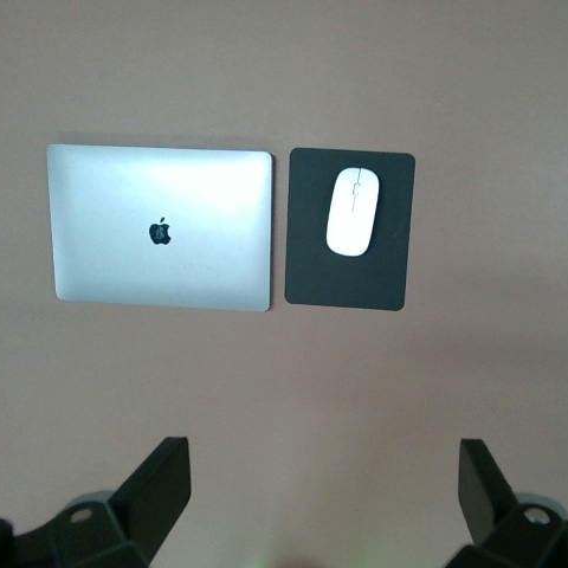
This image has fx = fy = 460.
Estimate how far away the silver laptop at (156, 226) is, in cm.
64.1
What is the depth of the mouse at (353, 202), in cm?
59.2
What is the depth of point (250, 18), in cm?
57.3
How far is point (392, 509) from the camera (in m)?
0.678
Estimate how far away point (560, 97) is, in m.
0.575
